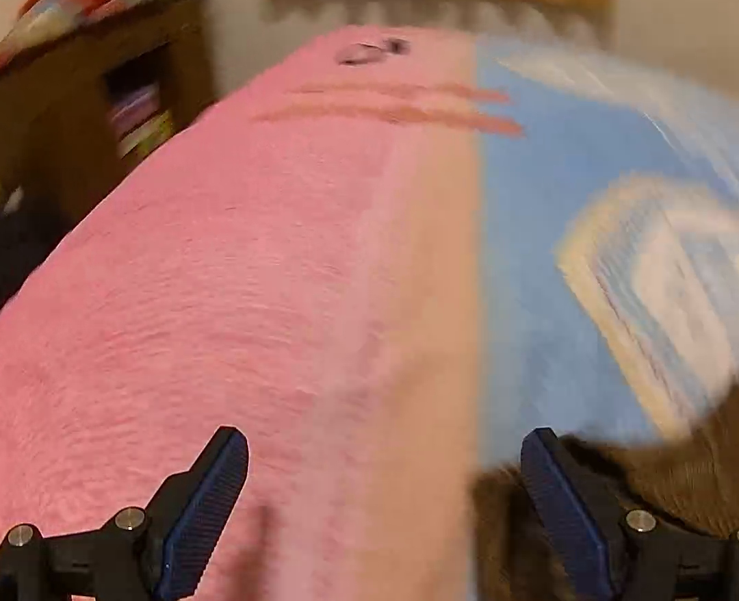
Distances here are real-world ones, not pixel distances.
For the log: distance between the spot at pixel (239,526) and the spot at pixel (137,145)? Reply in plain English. They're about 1.781 m apart.
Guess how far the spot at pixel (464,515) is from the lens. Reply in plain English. About 0.132 m.
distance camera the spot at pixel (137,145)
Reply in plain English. 1.473 m.
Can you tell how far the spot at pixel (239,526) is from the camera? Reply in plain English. Roughly 0.130 m.
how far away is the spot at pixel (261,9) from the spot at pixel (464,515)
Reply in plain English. Estimated: 2.157 m.
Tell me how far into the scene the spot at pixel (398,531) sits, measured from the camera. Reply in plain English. I'd say 0.129 m.
